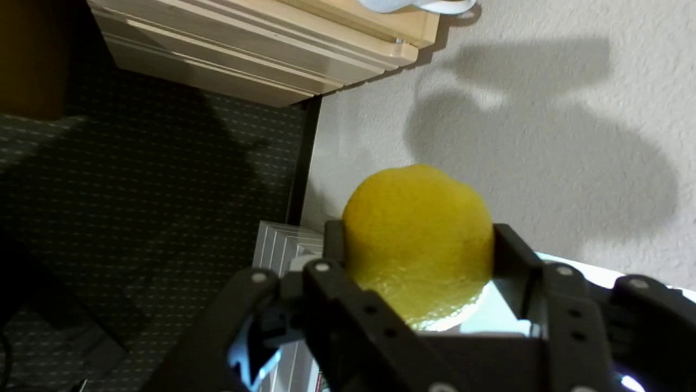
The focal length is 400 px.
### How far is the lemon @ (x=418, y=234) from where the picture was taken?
5 in

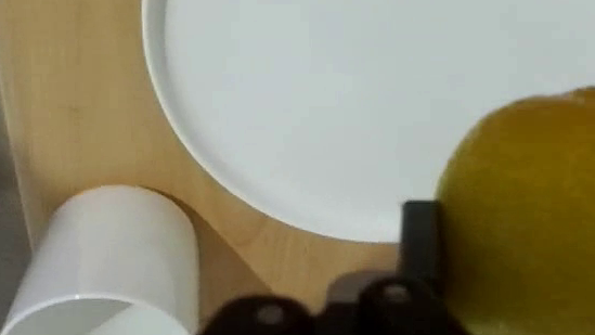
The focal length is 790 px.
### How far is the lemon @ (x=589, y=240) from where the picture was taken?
5 in

